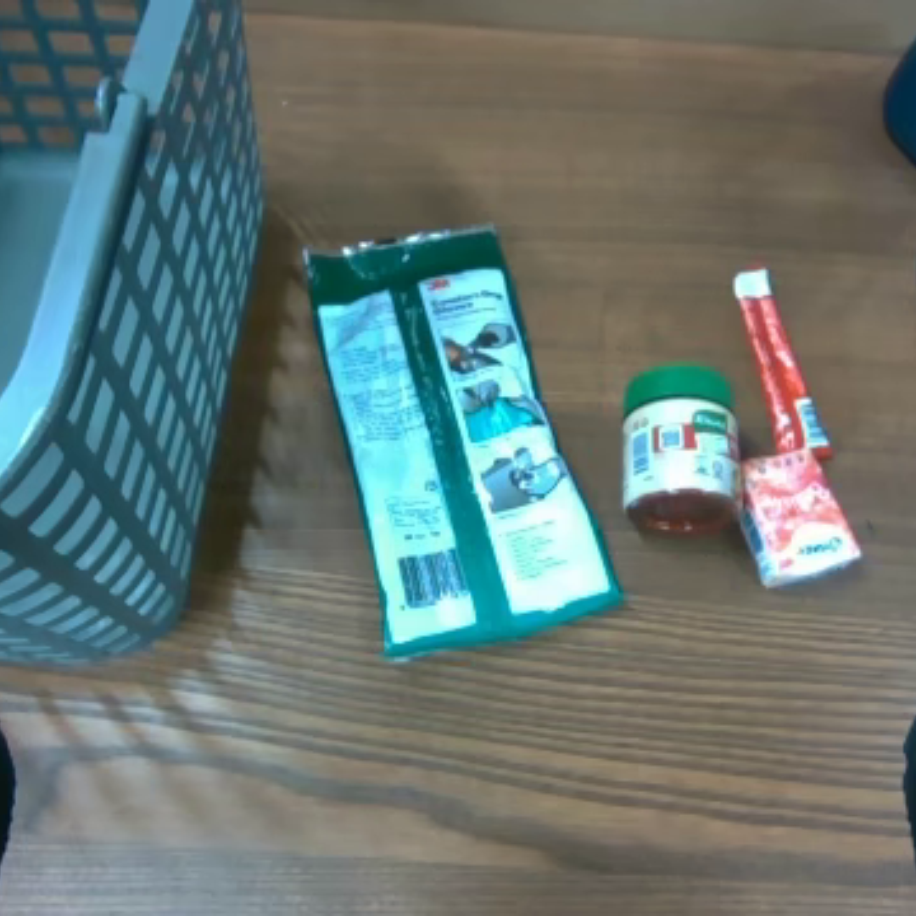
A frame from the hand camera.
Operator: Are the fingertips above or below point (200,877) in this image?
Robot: The fingertips appear above point (200,877) in the image.
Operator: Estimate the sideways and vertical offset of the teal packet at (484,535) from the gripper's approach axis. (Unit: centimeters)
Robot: Go 0.4 centimeters to the right and 18.2 centimeters down.
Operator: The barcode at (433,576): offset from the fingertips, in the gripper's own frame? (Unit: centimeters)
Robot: Using the gripper's own axes, the move from the fingertips to the barcode at (433,576) is 2.5 centimeters to the left, 19.6 centimeters down and 32.5 centimeters forward.
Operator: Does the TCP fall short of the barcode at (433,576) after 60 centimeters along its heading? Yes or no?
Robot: no
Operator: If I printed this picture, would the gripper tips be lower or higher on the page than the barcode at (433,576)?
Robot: In the picture, the gripper tips appear lower than the barcode at (433,576).
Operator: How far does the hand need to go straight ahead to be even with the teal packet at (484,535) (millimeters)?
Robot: That'd be 346 millimeters.
